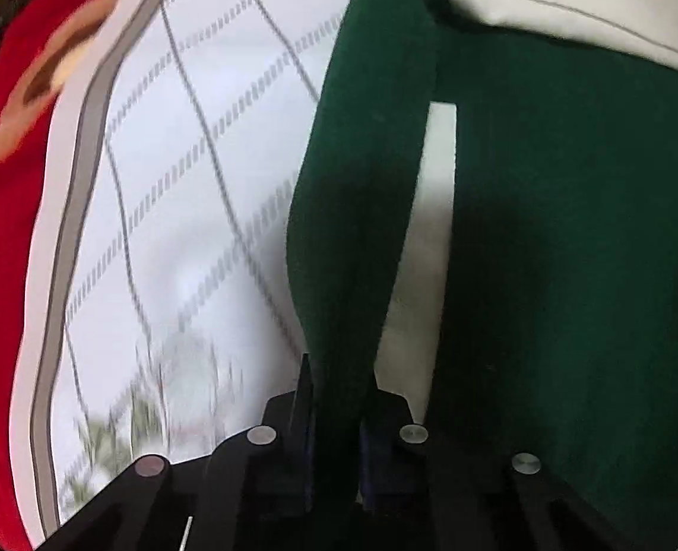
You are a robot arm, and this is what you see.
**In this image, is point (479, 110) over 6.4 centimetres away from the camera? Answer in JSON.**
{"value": true}

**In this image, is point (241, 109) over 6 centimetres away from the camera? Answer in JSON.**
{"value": true}

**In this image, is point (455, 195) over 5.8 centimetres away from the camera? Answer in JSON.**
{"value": true}

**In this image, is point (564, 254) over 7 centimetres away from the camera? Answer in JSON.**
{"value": true}

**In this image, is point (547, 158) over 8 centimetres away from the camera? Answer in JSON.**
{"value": true}

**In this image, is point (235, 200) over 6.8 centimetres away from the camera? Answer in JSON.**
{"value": true}

